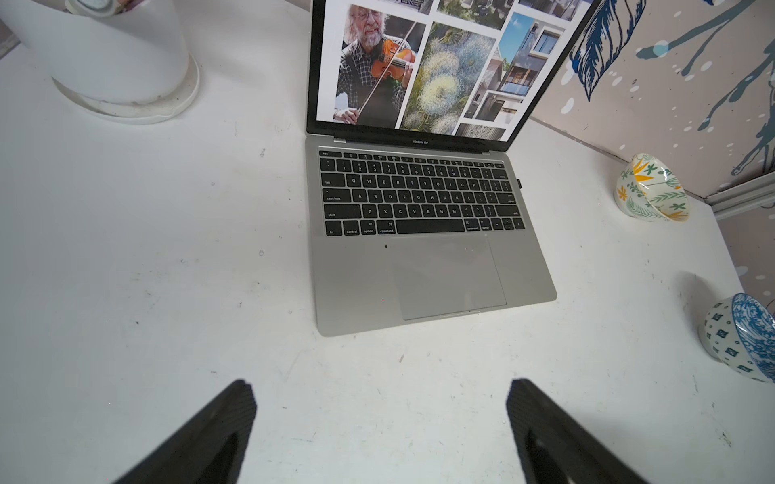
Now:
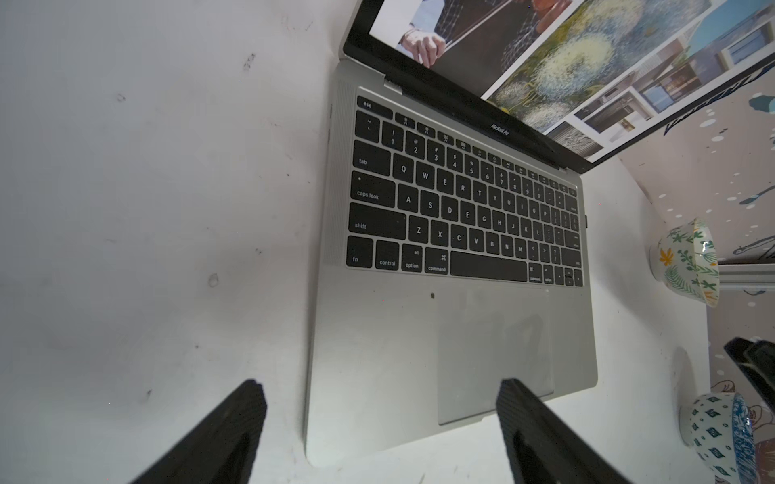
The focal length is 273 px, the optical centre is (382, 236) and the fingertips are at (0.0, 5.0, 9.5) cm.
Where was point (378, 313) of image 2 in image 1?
[351, 259]
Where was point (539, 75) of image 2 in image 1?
[422, 105]
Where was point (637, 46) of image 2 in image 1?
[470, 71]
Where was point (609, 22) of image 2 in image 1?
[442, 68]
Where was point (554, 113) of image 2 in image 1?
[449, 121]
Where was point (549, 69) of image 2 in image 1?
[426, 100]
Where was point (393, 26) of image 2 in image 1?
[326, 112]
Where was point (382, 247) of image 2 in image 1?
[347, 224]
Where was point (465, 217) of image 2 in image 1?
[403, 199]
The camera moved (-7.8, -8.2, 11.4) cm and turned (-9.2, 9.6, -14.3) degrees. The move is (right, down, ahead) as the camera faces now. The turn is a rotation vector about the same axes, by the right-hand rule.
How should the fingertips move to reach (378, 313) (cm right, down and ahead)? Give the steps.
In image 1: (351, 259)
Lens distortion: small
With the camera's turn undone = (351, 259) rotated by (9.2, -9.6, 14.3) degrees = (304, 201)
Shift in y = 201 - 313 = -112 px
Pixels from centre = 201 - 236 = -35 px
Depth = (focal length × move down - pixels from centre × move ahead) / shift = (273 × (-8.2) - (-35) × 11.4) / (-112) = (-2238.6 - (-399)) / (-112) = -1839.6 / (-112) = 16.4 cm
Right of the camera ≈ -0.3 cm
Down from the camera ≈ 4.3 cm
From the fingertips = (right, down, depth) - fingertips = (-0.3, 4.3, 16.4) - (0.0, 5.0, 9.5) = (-0.3, -0.7, 6.9) cm
If I closed now, would that point be between the fingertips? no
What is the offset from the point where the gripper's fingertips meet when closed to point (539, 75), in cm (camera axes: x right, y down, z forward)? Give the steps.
In image 1: (422, 105)
Lens distortion: small
With the camera's turn undone = (422, 105) rotated by (9.2, -9.6, 14.3) degrees = (417, 60)
Shift in x = 417 - 539 = -122 px
Pixels from centre = 417 - 382 = 35 px
Depth = (focal length × move right - pixels from centre × move ahead) / shift = (273 × (-7.8) - 35 × 11.4) / (-122) = (-2129.4 - 399) / (-122) = -2528.4 / (-122) = 20.7 cm
Right of the camera ≈ 11.9 cm
Down from the camera ≈ -11.5 cm
From the fingertips = (right, down, depth) - fingertips = (11.9, -11.5, 20.7) - (0.0, 5.0, 9.5) = (11.9, -16.5, 11.2) cm
If I closed now, would that point be between the fingertips? no
